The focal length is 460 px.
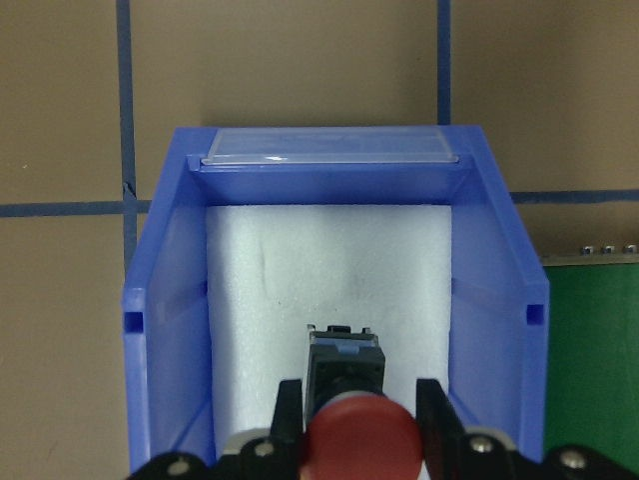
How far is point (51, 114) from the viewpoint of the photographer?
13.51 inches

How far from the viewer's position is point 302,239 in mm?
322

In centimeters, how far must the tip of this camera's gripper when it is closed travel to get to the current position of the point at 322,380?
2.5

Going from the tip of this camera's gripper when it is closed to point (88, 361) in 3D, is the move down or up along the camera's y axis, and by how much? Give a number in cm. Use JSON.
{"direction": "down", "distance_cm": 3.4}

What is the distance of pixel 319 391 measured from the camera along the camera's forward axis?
17.8 centimetres

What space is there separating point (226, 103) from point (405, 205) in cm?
15.4

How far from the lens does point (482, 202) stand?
0.881 ft

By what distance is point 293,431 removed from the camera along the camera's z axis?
125 mm

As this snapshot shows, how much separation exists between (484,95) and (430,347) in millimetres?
192

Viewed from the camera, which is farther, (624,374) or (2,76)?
(2,76)

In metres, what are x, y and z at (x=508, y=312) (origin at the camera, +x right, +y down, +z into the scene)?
(0.096, 0.036, 0.238)

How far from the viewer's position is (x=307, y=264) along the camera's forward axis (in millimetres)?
322

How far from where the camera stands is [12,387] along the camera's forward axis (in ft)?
1.16

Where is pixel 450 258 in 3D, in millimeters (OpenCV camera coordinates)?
(90, 12, 324)

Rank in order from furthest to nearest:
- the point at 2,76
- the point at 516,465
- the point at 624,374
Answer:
the point at 2,76, the point at 624,374, the point at 516,465

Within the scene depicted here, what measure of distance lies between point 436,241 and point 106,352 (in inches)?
10.27

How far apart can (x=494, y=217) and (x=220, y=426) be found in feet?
0.76

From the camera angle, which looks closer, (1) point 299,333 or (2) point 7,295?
(1) point 299,333

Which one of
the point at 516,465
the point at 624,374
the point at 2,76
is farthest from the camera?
the point at 2,76

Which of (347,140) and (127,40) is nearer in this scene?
(347,140)

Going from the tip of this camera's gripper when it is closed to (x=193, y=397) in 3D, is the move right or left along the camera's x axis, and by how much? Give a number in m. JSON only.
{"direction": "left", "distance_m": 0.093}

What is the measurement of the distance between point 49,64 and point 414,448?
1.187 ft

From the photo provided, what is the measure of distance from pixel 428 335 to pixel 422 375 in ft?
0.09

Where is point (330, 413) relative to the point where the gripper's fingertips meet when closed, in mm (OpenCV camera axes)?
(-10, -5, -18)

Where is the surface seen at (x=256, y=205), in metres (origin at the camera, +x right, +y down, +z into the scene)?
(-0.046, -0.025, 0.320)

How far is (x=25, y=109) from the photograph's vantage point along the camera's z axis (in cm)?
34.3

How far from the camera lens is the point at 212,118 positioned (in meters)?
0.35
